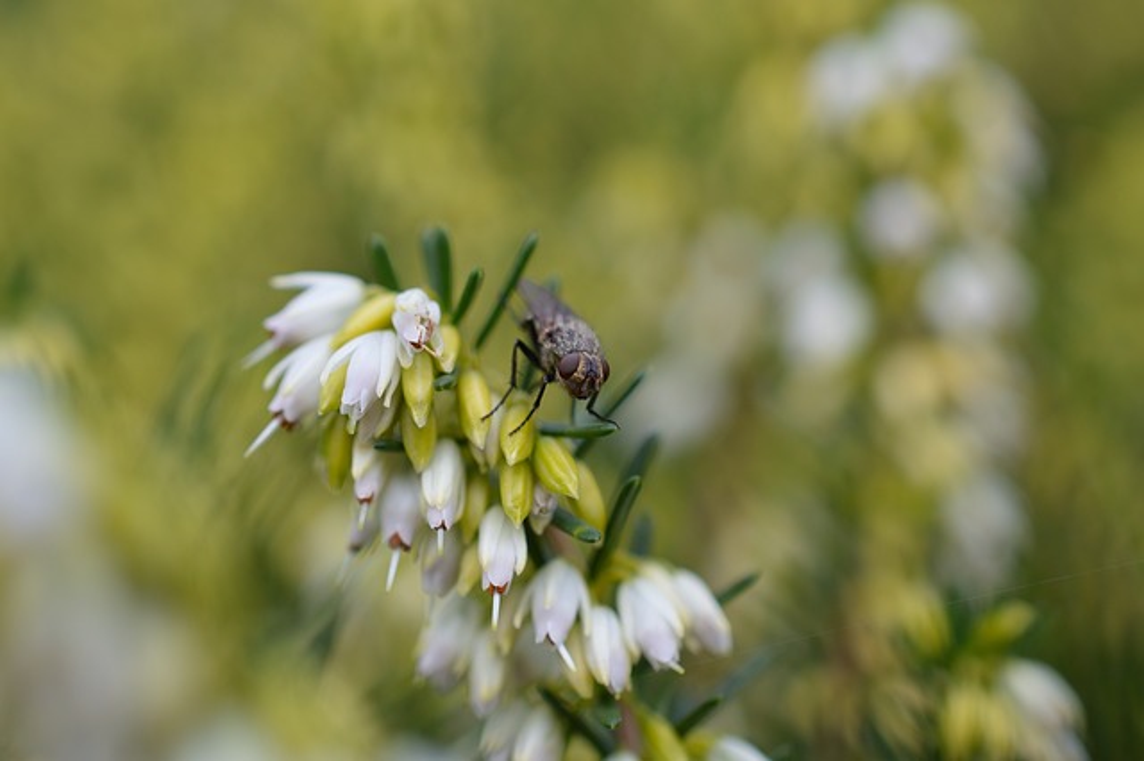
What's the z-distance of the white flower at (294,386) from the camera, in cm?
Around 8.8 cm.
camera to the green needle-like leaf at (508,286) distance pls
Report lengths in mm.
About 97 mm from the camera.
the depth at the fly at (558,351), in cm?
Its depth is about 10.3 cm.
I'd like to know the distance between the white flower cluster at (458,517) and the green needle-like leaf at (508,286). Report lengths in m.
I'd say 0.015 m.
